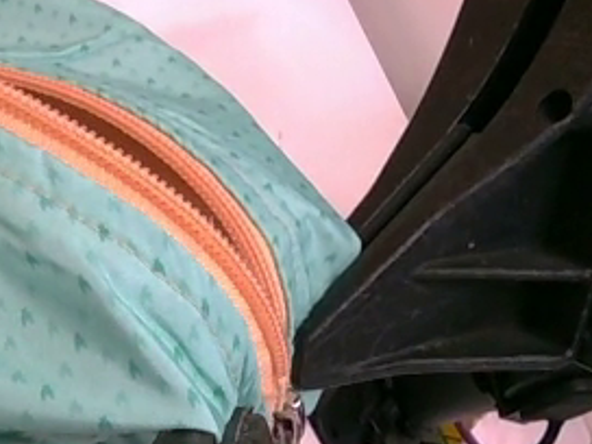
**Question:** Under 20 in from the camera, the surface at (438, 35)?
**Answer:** No.

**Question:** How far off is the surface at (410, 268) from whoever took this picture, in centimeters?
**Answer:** 18.3

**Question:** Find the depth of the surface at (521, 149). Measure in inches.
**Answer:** 7.3

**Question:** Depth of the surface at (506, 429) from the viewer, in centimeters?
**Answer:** 63.0

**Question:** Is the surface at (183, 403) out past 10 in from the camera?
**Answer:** No.

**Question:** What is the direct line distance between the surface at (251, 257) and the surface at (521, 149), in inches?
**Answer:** 2.6

